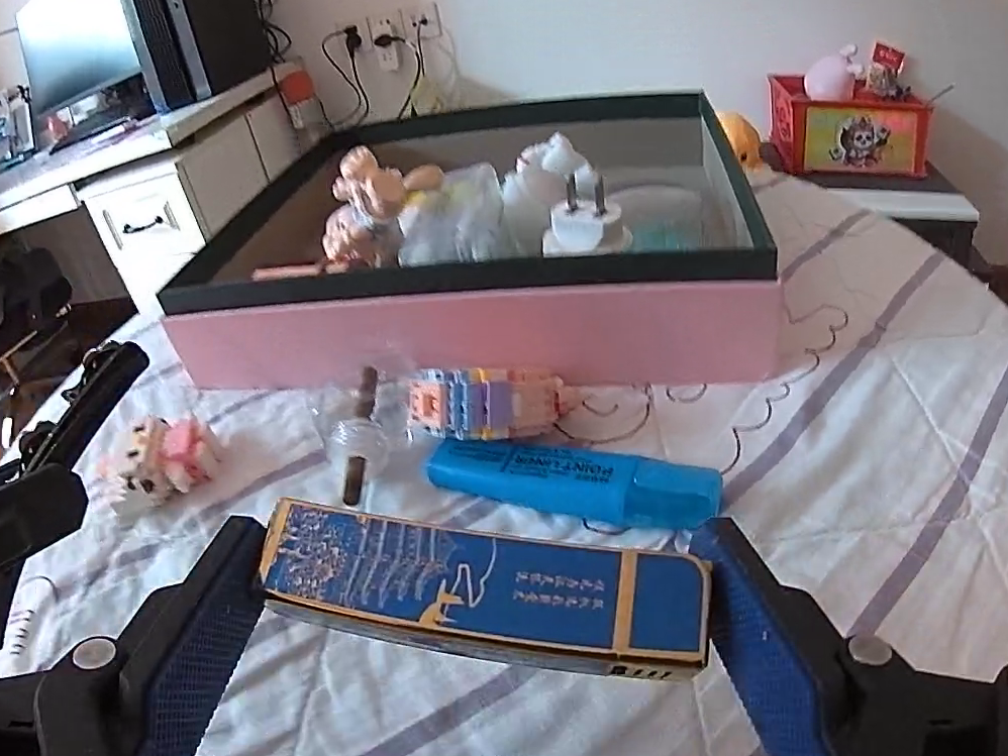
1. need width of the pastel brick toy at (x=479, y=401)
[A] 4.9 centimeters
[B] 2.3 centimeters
B
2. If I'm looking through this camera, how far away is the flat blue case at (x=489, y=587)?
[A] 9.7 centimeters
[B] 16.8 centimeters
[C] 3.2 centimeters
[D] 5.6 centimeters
A
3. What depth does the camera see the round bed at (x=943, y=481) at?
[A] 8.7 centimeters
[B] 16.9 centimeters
B
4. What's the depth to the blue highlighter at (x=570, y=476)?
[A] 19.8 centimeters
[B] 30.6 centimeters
A
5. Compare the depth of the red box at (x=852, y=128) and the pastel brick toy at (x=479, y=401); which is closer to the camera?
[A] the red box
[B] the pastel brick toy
B
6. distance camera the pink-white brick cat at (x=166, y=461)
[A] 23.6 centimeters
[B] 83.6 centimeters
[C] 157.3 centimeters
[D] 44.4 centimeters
A
